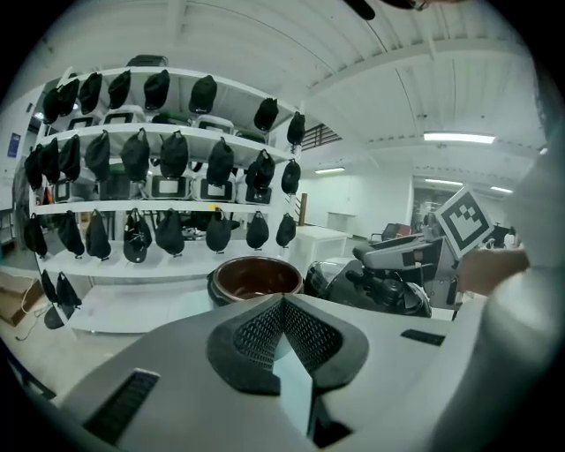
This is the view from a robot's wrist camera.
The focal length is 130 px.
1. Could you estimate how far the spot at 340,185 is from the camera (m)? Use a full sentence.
In this image, the depth of the spot at 340,185 is roughly 4.31 metres.
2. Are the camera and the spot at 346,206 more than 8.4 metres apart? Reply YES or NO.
NO
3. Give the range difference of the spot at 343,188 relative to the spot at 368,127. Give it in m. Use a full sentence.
The depth gap between the spot at 368,127 and the farther spot at 343,188 is 2.17 metres.
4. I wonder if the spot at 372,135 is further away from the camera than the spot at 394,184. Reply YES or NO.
NO
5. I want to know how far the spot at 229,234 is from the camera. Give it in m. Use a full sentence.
The spot at 229,234 lies at roughly 0.75 metres from the camera.
